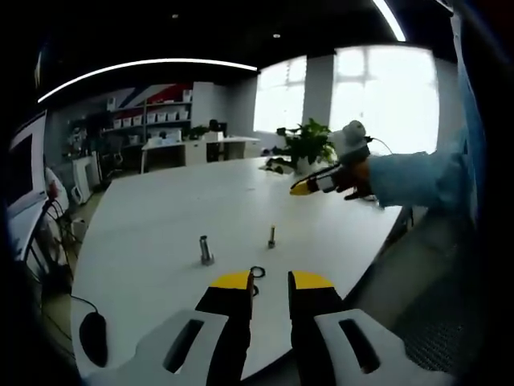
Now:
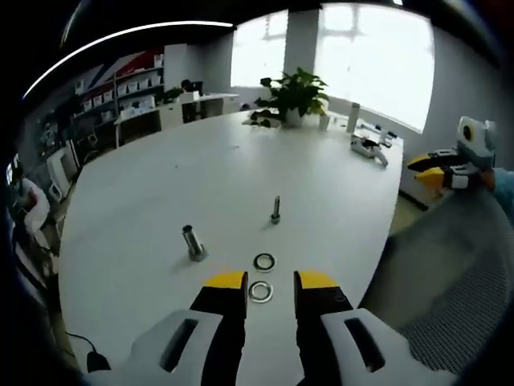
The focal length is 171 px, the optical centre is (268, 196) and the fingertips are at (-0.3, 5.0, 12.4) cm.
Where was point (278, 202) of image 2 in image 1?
[273, 229]
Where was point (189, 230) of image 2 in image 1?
[205, 239]
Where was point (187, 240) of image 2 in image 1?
[202, 246]
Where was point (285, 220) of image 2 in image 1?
[281, 247]
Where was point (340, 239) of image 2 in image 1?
[326, 262]
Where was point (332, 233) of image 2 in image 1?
[320, 258]
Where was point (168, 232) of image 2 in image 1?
[185, 243]
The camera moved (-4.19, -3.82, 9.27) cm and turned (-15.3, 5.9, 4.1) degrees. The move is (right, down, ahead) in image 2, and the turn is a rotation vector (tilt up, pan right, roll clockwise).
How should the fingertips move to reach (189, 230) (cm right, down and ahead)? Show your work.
In image 1: (205, 239)
Lens distortion: small
With the camera's turn undone = (205, 239) rotated by (15.3, -5.9, -4.1) degrees = (188, 198)
Parallax in y = 198 - 230 = -32 px
Pixels from centre = 198 - 196 = 2 px
Depth = (focal length * move down - pixels from centre * move ahead) / parallax = (171 * (-3.82) - 2 * 9.27) / (-32) = (-653.22 - 18.54) / (-32) = -671.76 / (-32) = 21.0 cm
Right of the camera ~ -10.5 cm
Down from the camera ~ 4.5 cm
From the fingertips = (right, down, depth) - fingertips = (-10.5, 4.5, 21.0) - (-0.3, 5.0, 12.4) = (-10.2, -0.5, 8.6) cm
Between the fingers? no
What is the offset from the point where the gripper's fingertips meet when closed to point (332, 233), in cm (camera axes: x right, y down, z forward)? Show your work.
In image 1: (320, 258)
Lens distortion: small
With the camera's turn undone = (320, 258) rotated by (15.3, -5.9, -4.1) degrees = (301, 206)
Parallax in x = 301 - 332 = -31 px
Pixels from centre = 301 - 268 = 33 px
Depth = (focal length * move right - pixels from centre * move ahead) / parallax = (171 * (-4.19) - 33 * 9.27) / (-31) = (-716.49 - 305.91) / (-31) = -1022.4 / (-31) = 33.0 cm
Right of the camera ~ 13.4 cm
Down from the camera ~ 7.6 cm
From the fingertips = (right, down, depth) - fingertips = (13.4, 7.6, 33.0) - (-0.3, 5.0, 12.4) = (13.7, 2.6, 20.6) cm
Between the fingers? no
